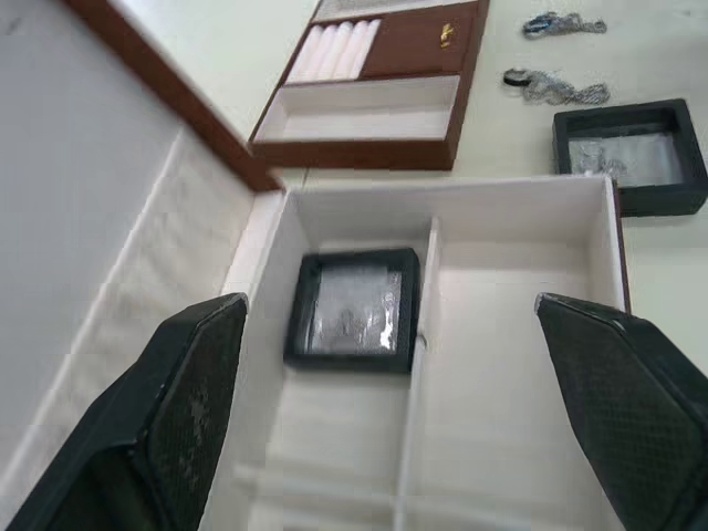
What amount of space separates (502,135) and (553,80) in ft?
0.19

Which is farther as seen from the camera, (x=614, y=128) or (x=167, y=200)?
(x=614, y=128)

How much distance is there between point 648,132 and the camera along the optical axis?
10.09 inches

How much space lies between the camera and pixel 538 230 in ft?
0.74

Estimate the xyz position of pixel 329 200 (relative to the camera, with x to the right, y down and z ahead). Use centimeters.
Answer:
(-1.4, -3.5, 24.4)

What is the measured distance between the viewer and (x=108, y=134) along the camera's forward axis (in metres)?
0.19

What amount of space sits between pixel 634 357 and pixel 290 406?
192 mm

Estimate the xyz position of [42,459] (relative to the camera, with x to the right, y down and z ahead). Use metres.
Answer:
(-0.108, 0.068, 0.149)

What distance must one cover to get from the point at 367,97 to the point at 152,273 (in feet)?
0.69

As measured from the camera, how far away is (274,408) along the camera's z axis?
225 mm

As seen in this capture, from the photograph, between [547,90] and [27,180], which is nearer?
[27,180]

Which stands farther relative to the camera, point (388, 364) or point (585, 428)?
point (388, 364)

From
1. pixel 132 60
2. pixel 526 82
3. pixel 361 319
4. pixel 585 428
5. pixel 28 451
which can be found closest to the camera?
pixel 585 428

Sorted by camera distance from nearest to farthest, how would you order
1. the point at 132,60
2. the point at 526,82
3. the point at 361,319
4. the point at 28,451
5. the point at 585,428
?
the point at 585,428 < the point at 28,451 < the point at 132,60 < the point at 361,319 < the point at 526,82

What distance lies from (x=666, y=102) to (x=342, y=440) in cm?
26.4

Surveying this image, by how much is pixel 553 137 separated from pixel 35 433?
11.76 inches

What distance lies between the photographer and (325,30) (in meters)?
0.38

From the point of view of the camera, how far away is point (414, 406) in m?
0.19

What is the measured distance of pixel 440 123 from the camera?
0.30 m

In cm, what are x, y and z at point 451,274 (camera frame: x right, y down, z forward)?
(5.5, 0.6, 24.6)

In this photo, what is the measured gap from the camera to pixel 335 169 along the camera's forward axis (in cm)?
32.8

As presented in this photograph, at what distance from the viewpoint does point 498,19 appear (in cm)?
35.5

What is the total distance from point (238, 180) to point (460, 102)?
161 millimetres
